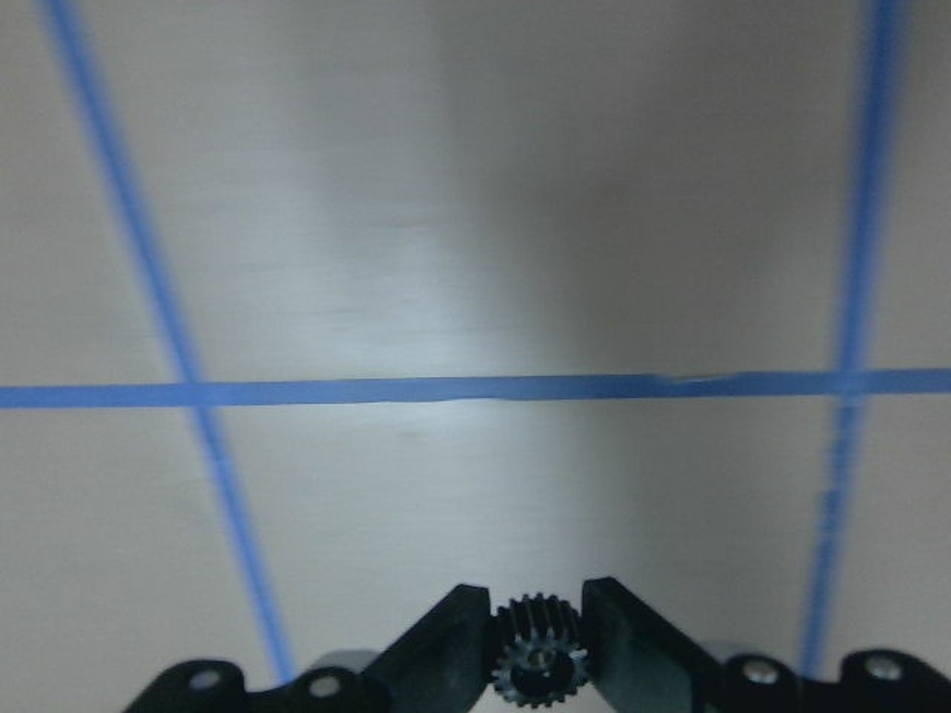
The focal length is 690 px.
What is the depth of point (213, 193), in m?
0.231
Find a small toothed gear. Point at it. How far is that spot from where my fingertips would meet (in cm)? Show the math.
Where the fingertips would meet: at (532, 606), depth ≈ 16.0 cm
Small toothed gear: at (540, 667), depth ≈ 13.3 cm
Forward = object depth - fingertip depth = 13.3 - 16.0 = -2.7 cm
Right of the fingertips ≈ -0.1 cm
Down from the fingertips ≈ 0.2 cm
Distance = √(forward² + right² + down²) = √((-2.7)² + (-0.1)² + 0.2²) = 2.7 cm
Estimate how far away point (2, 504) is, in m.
0.299
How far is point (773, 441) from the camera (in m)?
0.258
